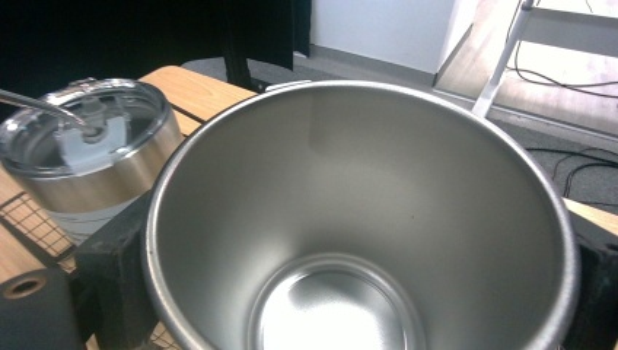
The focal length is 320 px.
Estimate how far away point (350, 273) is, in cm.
12.1
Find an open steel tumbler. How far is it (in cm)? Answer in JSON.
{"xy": [350, 219], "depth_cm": 11.5}
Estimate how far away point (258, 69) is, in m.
1.86
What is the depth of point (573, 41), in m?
1.38
